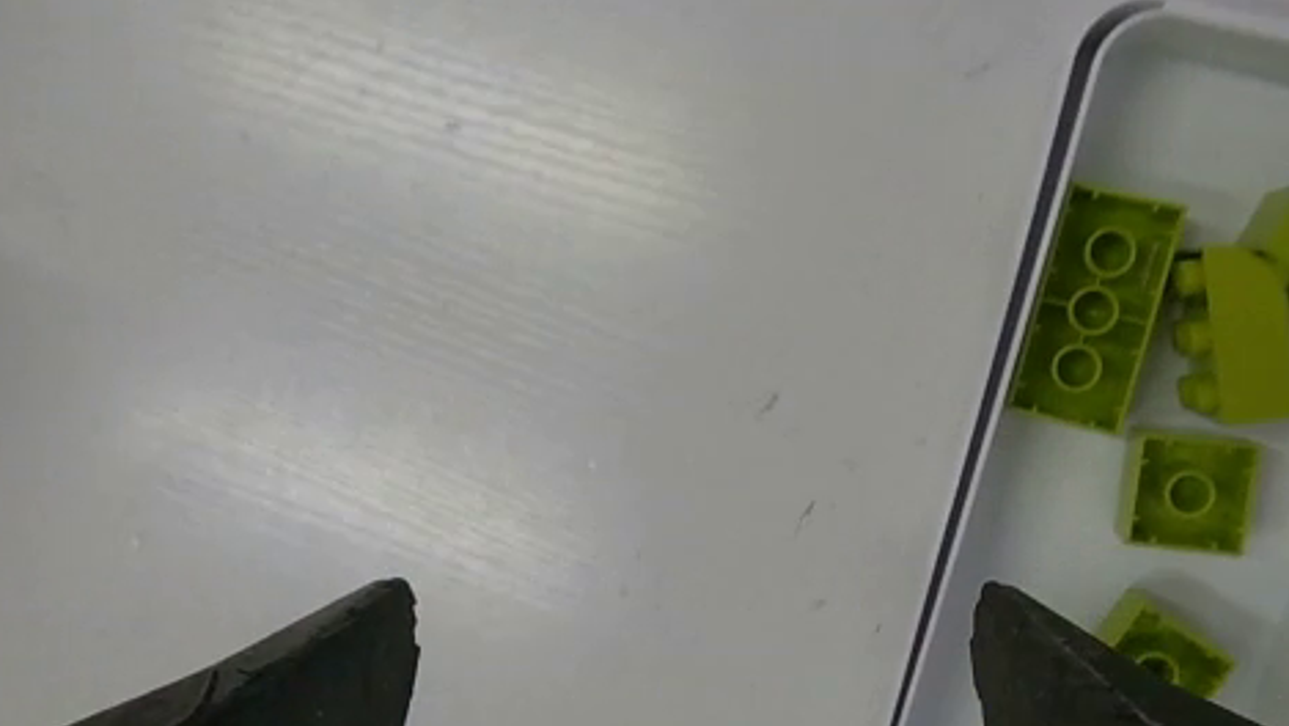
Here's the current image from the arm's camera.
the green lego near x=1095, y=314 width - 3.1 cm
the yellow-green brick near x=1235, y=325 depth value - 27.8 cm
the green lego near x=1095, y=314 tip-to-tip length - 6.2 cm
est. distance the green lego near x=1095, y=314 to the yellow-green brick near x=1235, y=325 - 3.6 cm
